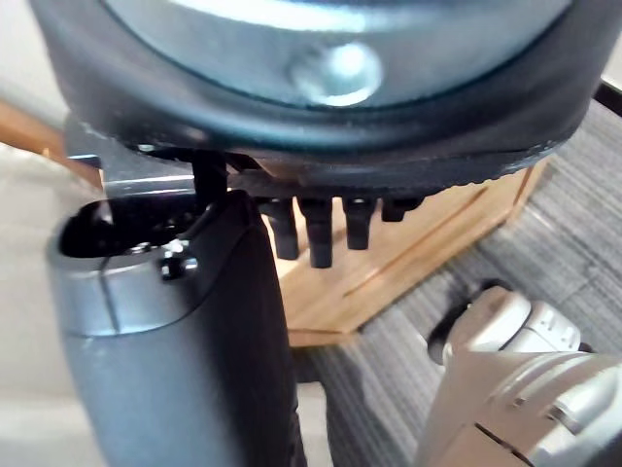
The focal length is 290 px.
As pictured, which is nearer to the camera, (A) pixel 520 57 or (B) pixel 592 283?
(A) pixel 520 57

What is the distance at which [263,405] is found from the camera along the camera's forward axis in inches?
2.53

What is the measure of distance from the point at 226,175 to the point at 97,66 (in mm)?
28

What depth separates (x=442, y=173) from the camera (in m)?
0.068

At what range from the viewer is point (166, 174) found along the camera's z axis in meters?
0.055

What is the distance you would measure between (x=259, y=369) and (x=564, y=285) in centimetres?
73.4

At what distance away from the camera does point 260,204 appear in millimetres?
98

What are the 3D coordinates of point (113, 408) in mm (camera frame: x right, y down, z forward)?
(-34, 28, 49)

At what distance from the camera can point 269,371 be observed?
0.067 meters

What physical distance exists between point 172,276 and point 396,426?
726 millimetres

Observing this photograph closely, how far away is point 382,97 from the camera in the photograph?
1.85 inches

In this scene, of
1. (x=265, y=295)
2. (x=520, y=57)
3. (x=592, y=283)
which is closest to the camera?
(x=520, y=57)

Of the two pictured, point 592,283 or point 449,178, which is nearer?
point 449,178

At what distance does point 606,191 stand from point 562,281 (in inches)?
8.21

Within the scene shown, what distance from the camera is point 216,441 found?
54 millimetres

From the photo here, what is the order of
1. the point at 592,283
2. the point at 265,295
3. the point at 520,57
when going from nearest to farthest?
the point at 520,57 < the point at 265,295 < the point at 592,283

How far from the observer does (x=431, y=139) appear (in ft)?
0.167

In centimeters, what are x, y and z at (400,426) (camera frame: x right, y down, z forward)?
(17.7, 39.9, 62.2)

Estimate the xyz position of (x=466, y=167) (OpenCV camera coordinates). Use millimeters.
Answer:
(33, -16, 66)

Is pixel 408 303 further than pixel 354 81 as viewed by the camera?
Yes

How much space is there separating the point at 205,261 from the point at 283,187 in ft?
0.120

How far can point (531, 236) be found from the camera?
621mm

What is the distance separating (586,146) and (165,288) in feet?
2.797
